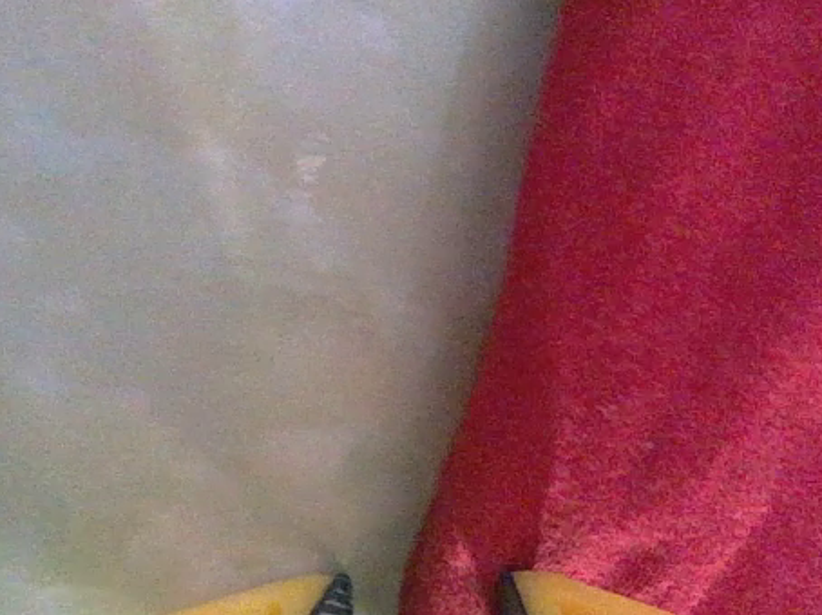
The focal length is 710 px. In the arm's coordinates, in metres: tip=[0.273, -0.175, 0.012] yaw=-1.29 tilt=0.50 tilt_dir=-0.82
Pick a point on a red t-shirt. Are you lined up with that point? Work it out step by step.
Red t-shirt: pixel (739, 304)
Spot straight below the gripper: (420, 561)
Gap right in the picture ≈ 0.043 m
Gap up in the picture ≈ 0.033 m
Picture right, in the arm's axes = (cos(yaw), sin(yaw)) = (cos(-1.29), sin(-1.29)) = (0.277, -0.961)
Picture up, in the arm's axes = (-sin(yaw), cos(yaw)) = (0.961, 0.277)
Move = gap right × picture right + gap up × picture up = 0.043 × (0.277, -0.961) + 0.033 × (0.961, 0.277) = (0.044, -0.032) m
Target = tip + move = (0.273, -0.175) + (0.044, -0.032) = (0.317, -0.207) m
Length of the move = √(0.044² + (-0.032)²) = 0.054 m
Lined up (within 0.02 m)? 0.054 ≥ 0.02, so no
